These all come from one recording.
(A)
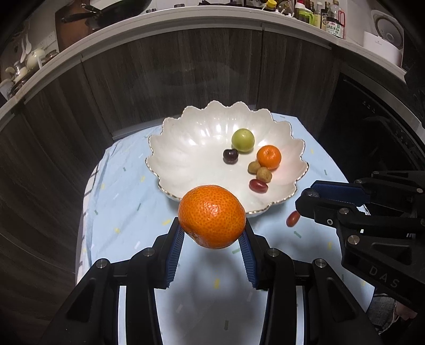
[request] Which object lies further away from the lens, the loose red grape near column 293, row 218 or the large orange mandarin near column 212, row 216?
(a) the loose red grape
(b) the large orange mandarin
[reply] (a)
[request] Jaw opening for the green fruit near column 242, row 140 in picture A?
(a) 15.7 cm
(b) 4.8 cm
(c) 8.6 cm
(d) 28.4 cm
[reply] (b)
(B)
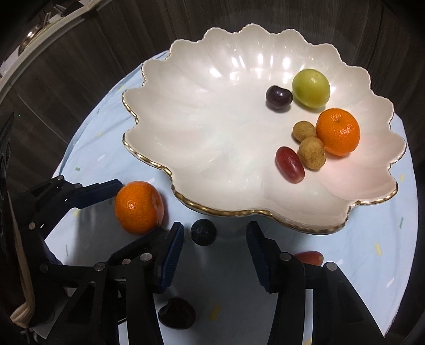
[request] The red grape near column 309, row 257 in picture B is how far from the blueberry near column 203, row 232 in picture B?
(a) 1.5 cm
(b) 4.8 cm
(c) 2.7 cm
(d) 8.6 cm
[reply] (d)
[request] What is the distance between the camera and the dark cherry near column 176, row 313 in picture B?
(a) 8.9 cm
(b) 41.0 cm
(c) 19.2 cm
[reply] (a)
